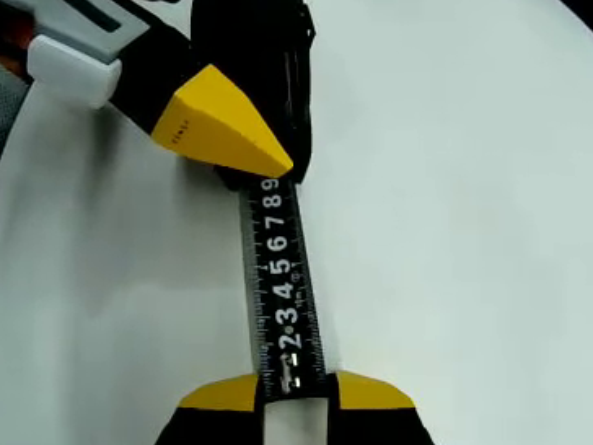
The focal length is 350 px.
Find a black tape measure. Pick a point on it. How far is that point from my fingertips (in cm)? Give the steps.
Where the fingertips would meet: pixel (306, 360), depth ~ 12.5 cm
Black tape measure: pixel (284, 321), depth ~ 11.4 cm
Ahead = object depth - fingertip depth = 11.4 - 12.5 = -1.1 cm
Right of the fingertips ~ -0.8 cm
Down from the fingertips ~ -2.1 cm
Total distance = sqrt(ahead**2 + right**2 + down**2) = sqrt((-1.1)**2 + (-0.8)**2 + (-2.1)**2) = 2.5 cm
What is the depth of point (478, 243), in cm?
14.7
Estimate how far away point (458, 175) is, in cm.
16.3
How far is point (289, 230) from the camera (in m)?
0.13
